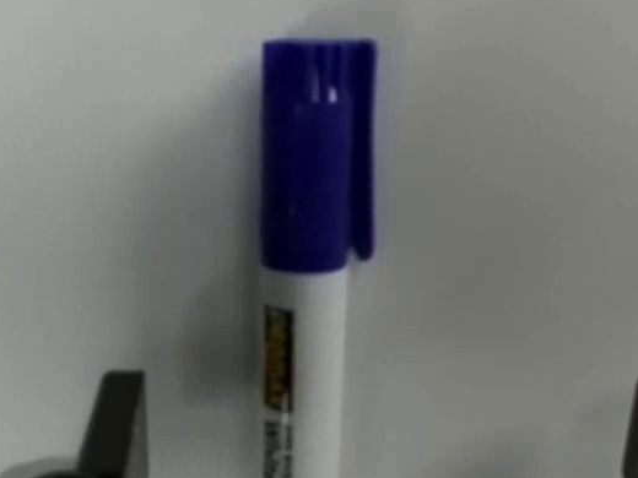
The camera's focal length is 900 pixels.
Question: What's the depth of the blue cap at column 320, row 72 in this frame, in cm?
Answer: Approx. 14.3 centimeters.

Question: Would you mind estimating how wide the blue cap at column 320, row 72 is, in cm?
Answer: Approx. 1.9 centimeters.

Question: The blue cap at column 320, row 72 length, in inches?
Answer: Approx. 1.5 inches.

